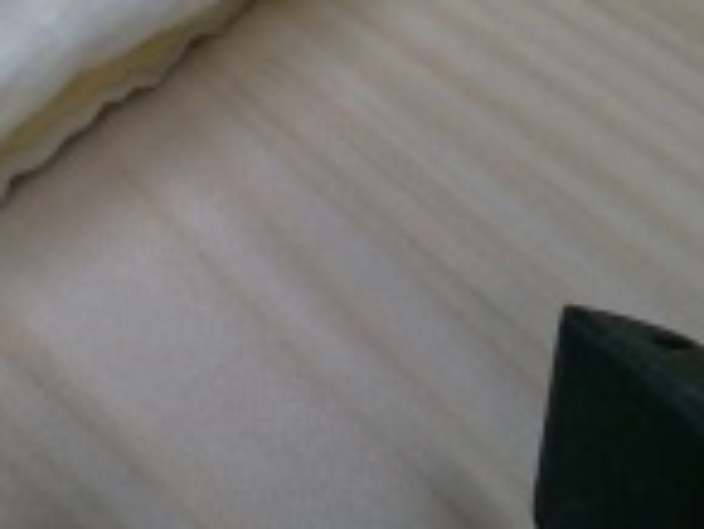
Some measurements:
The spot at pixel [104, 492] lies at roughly 11 centimetres from the camera.
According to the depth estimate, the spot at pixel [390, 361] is 13 centimetres from the camera.
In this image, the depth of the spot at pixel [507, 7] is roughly 16 centimetres.
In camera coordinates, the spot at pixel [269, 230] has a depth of 13 centimetres.
